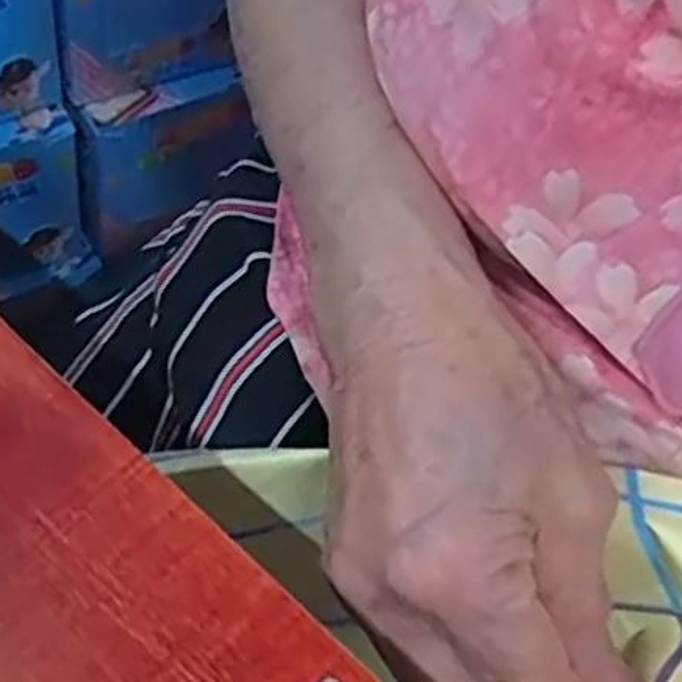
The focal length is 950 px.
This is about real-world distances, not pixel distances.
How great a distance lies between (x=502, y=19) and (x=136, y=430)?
198mm

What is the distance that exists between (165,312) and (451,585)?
193mm

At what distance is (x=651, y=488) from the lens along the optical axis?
27.4cm

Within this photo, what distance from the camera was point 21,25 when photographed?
1.852 feet

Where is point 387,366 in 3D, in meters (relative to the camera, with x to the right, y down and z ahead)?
(0.011, 0.007, 0.249)

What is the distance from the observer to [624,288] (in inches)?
10.28

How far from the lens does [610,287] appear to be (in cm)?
26.1

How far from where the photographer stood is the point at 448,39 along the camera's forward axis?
0.26m

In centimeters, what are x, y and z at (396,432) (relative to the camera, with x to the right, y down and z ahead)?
(1.3, 2.3, 23.8)

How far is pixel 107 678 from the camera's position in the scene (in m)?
0.15

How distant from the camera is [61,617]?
0.16 meters

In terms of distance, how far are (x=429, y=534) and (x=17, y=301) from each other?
55.7 cm

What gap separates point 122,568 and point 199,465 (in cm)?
15.9

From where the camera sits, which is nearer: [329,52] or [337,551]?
[337,551]

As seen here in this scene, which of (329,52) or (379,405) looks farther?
(329,52)

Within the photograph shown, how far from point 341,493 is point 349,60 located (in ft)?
0.44

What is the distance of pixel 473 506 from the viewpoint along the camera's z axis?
220 mm

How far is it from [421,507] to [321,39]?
0.15 m

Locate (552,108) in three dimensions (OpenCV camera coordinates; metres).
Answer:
(0.049, -0.055, 0.240)

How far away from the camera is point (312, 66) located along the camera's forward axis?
30.0 centimetres
